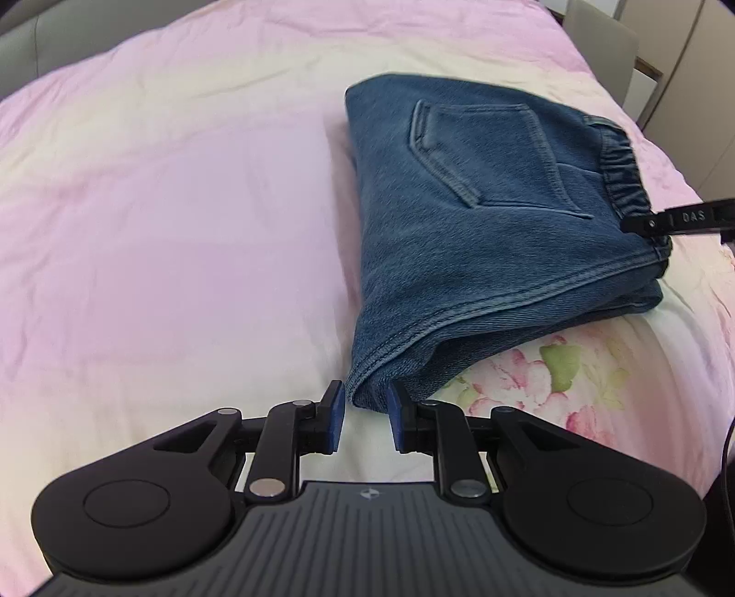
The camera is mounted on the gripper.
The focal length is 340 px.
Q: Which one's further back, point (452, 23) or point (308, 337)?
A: point (452, 23)
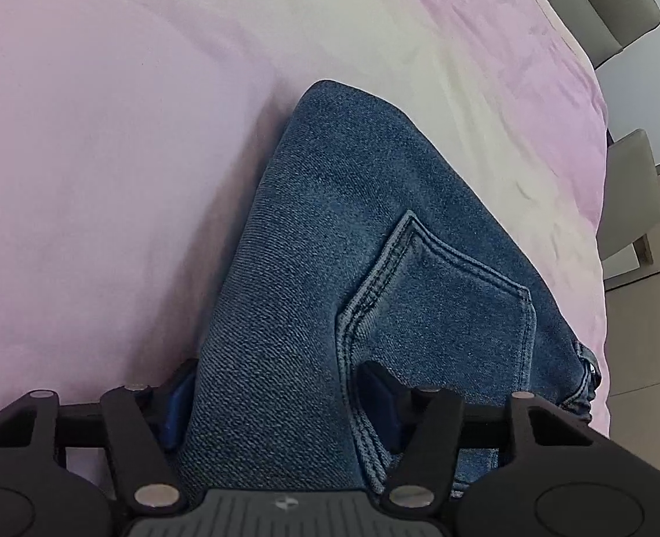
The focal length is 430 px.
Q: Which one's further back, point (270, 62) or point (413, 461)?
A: point (270, 62)
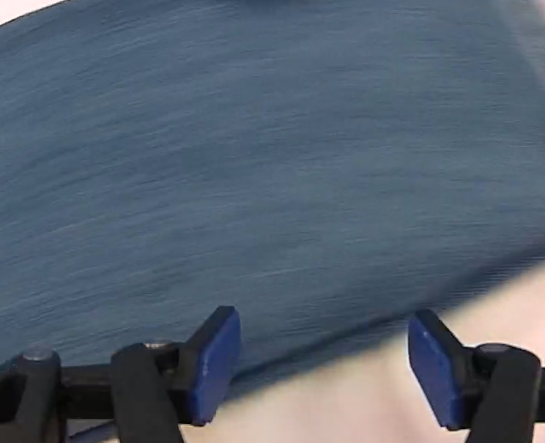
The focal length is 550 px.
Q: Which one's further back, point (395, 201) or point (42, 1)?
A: point (42, 1)
